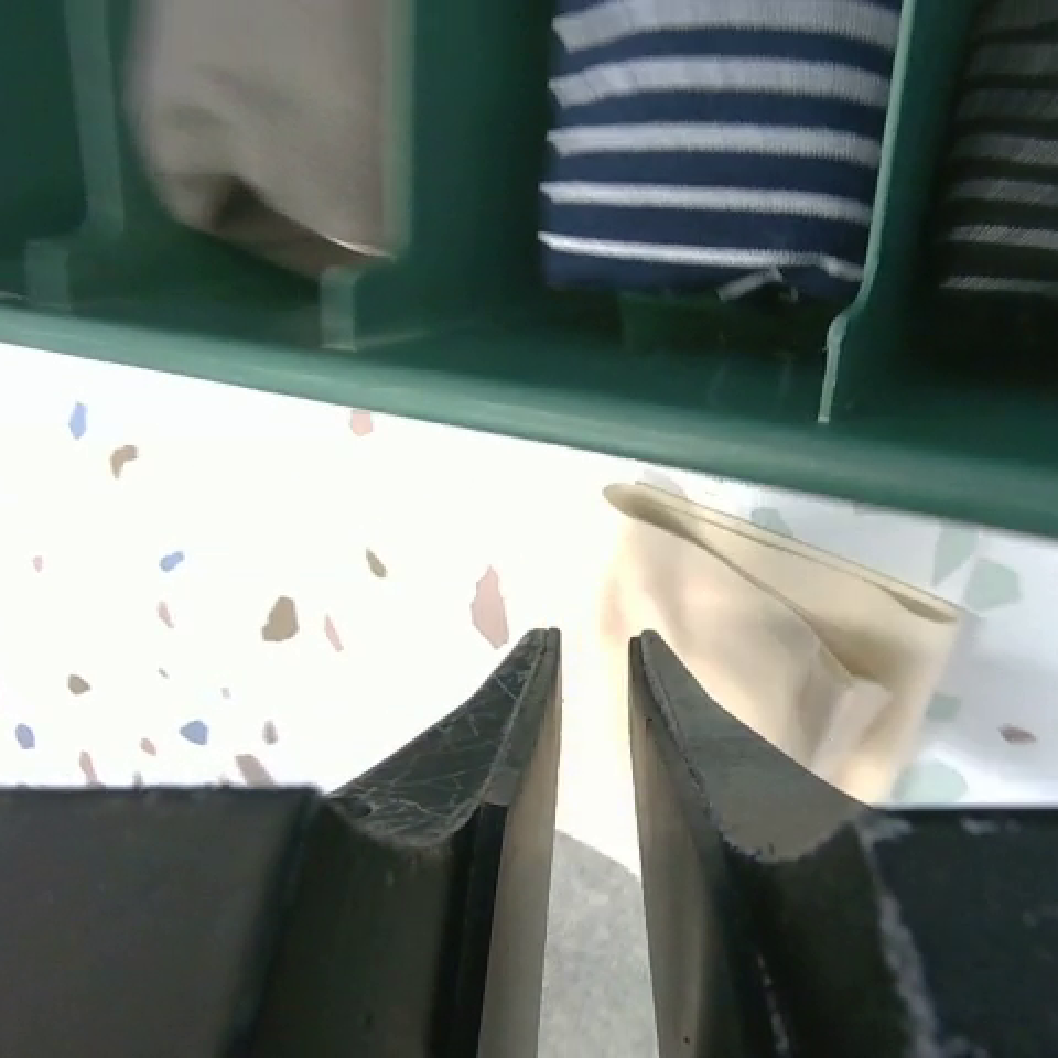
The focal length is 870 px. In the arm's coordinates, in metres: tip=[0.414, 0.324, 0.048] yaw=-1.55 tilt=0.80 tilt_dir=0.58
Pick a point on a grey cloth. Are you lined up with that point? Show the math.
Grey cloth: at (256, 100)
Spot straight below the gripper: (673, 596)
Gap right in the image ~ -0.031 m
Gap up in the image ~ 0.083 m
Image right, in the arm's axes = (cos(yaw), sin(yaw)) = (cos(-1.55), sin(-1.55)) = (0.021, -1.000)
Image up, in the arm's axes = (-sin(yaw), cos(yaw)) = (1.000, 0.021)
Move = gap right * image right + gap up * image up = -0.031 * (0.021, -1.000) + 0.083 * (1.000, 0.021) = (0.082, 0.033) m
Target = tip + move = (0.414, 0.324) + (0.082, 0.033) = (0.496, 0.357) m
Distance to move = sqrt(0.082**2 + 0.033**2) = 0.088 m
Lined up (within 0.02 m)? 0.088 >= 0.02, so no
